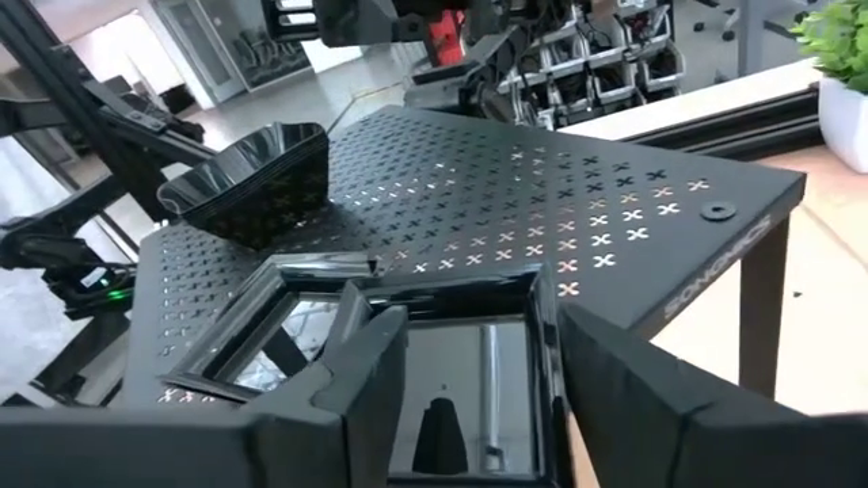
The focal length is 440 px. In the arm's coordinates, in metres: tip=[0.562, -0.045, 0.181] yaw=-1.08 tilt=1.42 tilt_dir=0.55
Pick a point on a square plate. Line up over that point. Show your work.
Square plate: at (467, 373)
Where the gripper would land: (495, 362)
Gap right in the picture: about -0.008 m
Gap up in the picture: about -0.002 m
Picture right, in the arm's axes = (cos(yaw), sin(yaw)) = (cos(-1.08), sin(-1.08)) = (0.471, -0.882)
Picture up, in the arm's axes = (-sin(yaw), cos(yaw)) = (0.882, 0.471)
Move = gap right * picture right + gap up * picture up = -0.008 * (0.471, -0.882) + (-0.002) * (0.882, 0.471) = (-0.006, 0.006) m
New position = tip + move = (0.562, -0.045) + (-0.006, 0.006) = (0.556, -0.039) m
Length of the move = sqrt((-0.006)^2 + 0.006^2) = 0.008 m
Already lined up (within 0.02 m)? 0.008 < 0.02, so yes
